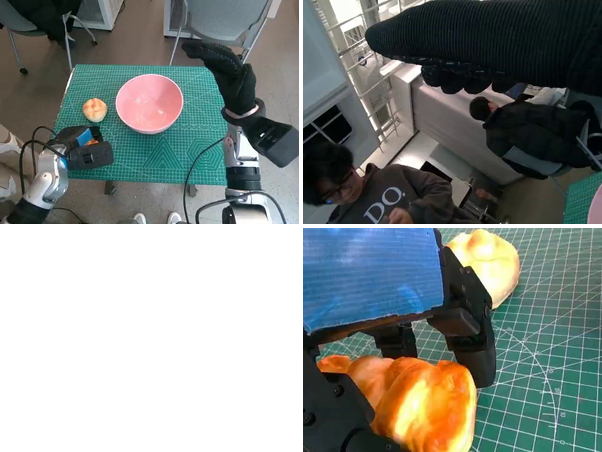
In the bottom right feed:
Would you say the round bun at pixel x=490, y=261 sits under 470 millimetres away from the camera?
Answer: yes
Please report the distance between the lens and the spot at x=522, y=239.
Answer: That's 284 millimetres.
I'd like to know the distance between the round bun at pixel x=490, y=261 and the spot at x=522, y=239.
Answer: 112 millimetres or so.
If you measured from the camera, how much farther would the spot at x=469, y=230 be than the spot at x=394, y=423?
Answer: Something like 230 millimetres.
